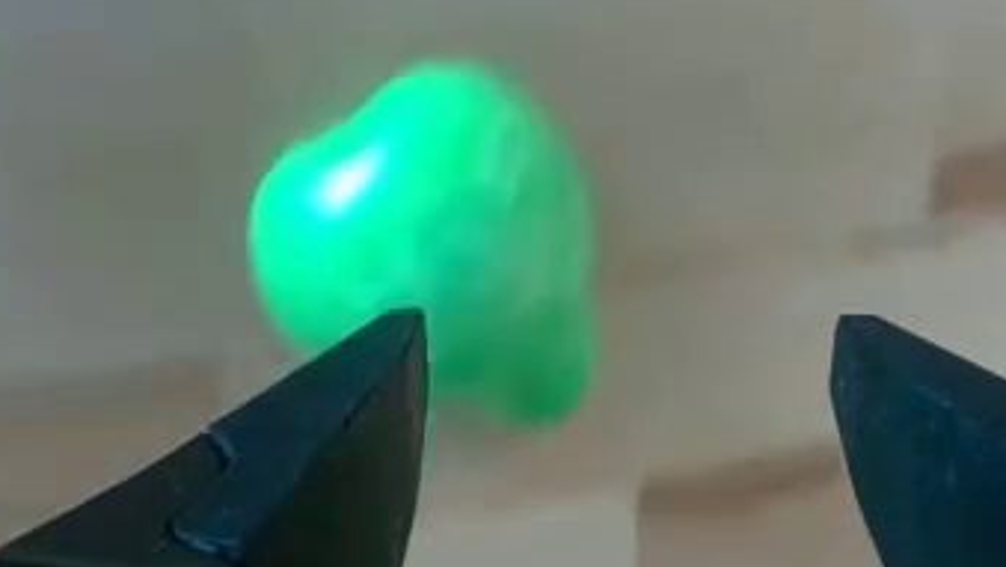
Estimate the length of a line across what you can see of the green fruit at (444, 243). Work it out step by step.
Real size ≈ 5.0 cm
Edge pixels: (250, 243), (592, 243)
Size in pixels = 592 − 250 = 342 px
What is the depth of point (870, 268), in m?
0.18
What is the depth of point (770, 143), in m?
0.16
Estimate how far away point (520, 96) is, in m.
0.14
